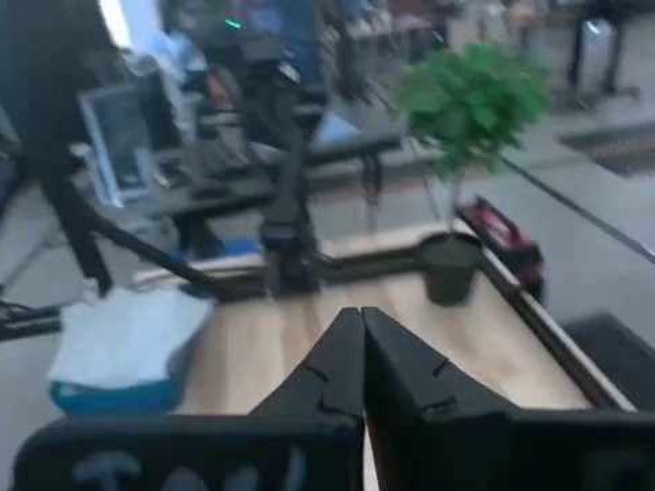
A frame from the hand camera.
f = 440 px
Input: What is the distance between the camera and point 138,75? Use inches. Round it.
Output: 75
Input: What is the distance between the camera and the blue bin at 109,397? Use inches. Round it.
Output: 24
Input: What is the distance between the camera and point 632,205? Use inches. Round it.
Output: 108
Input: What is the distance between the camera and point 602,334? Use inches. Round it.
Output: 42
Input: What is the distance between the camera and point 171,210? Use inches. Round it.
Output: 45
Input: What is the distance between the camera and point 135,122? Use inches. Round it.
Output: 101
